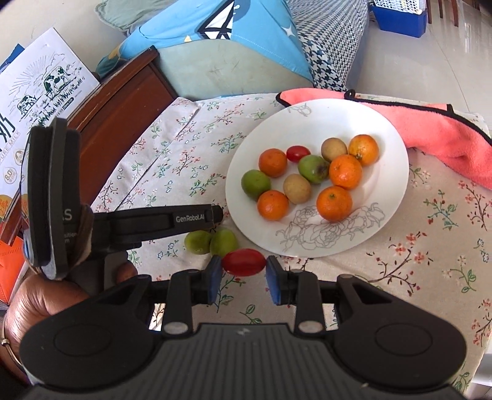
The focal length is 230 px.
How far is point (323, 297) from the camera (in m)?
0.087
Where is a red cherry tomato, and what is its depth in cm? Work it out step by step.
Position in the image: (296, 153)
Opposite edges: (287, 158), (305, 147)
Size in pixels = √((305 − 287)² + (158 − 147)²) = 21 px
Real size ≈ 2.3 cm
Depth = focal length × real size / size in pixels = 230 × 2.3 / 21 = 25.2 cm
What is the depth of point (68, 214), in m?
0.095
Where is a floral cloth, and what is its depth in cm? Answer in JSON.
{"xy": [429, 256], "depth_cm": 14.8}
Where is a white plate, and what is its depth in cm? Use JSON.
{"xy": [301, 234], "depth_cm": 20.4}
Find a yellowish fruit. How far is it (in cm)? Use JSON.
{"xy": [334, 147], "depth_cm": 21.0}
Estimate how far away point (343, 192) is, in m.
0.182
